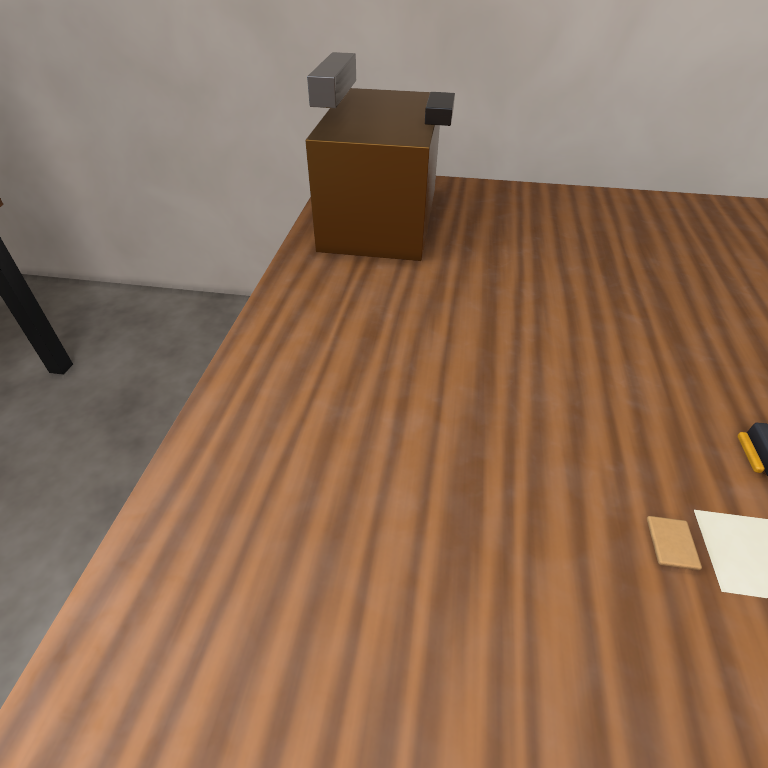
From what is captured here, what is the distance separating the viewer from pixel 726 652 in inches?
18.94

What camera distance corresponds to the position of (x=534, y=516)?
1.923 feet

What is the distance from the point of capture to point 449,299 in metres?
0.906

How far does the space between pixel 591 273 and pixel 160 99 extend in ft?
5.098

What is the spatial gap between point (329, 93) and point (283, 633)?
86.4 cm

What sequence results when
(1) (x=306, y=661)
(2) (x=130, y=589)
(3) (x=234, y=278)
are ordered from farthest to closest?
(3) (x=234, y=278) > (2) (x=130, y=589) > (1) (x=306, y=661)

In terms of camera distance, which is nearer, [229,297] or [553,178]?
[553,178]

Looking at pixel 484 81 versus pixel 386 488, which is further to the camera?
pixel 484 81

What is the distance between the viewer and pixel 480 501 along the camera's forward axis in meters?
0.600

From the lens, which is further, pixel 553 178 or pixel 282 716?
pixel 553 178

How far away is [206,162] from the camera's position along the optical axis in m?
1.805

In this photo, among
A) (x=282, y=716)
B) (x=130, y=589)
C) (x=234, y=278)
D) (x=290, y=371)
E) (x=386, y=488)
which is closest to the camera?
(x=282, y=716)

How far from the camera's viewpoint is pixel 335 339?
0.820 metres

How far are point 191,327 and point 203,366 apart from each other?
263 millimetres

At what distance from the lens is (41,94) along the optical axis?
67.89 inches

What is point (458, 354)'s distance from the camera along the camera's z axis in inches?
31.33

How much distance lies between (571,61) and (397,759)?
66.90 inches

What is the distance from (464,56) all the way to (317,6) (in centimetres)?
45.0

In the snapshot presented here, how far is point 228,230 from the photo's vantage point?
1987mm

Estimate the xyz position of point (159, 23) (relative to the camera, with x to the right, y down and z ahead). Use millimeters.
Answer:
(-692, -1111, 1522)

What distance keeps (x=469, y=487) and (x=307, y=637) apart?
253 millimetres

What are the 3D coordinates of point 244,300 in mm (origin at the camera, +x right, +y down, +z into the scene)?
(-614, -368, 2176)

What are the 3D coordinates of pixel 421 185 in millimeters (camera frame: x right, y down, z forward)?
(68, -360, 895)
